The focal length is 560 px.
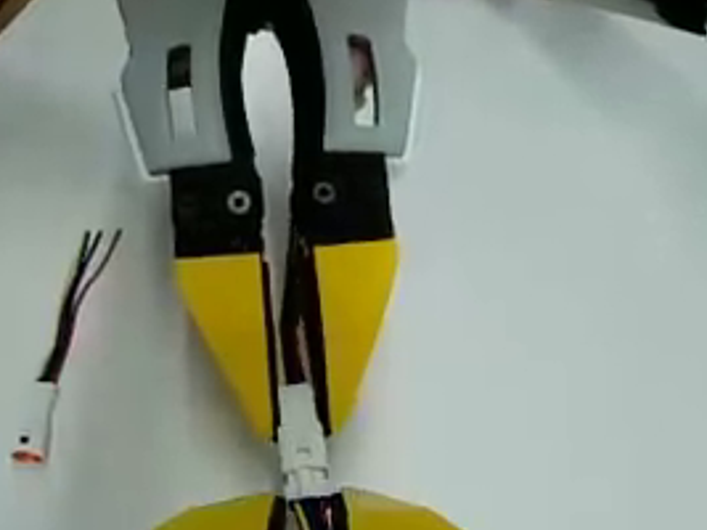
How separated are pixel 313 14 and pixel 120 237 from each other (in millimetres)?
122

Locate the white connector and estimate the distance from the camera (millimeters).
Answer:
(300,459), 129 millimeters

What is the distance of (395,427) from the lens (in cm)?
16.7

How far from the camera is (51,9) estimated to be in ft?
1.26

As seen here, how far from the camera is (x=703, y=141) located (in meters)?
0.36

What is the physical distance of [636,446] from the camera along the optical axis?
171mm

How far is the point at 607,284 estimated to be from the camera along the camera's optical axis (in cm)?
22.9

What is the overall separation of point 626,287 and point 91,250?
0.23 m

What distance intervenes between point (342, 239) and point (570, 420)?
4.18 inches

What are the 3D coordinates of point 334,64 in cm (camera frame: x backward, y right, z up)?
(-13.8, -0.4, 5.1)

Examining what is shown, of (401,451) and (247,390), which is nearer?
(247,390)

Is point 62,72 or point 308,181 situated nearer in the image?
point 308,181

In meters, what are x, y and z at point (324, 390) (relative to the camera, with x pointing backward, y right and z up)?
(-0.135, -0.007, -0.031)

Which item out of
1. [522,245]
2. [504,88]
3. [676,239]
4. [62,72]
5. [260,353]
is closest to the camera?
[260,353]

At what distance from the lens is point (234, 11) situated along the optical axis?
0.14 meters

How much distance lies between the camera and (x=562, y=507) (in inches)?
6.02

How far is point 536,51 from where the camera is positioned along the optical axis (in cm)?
42.8

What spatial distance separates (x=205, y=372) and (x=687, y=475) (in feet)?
0.56
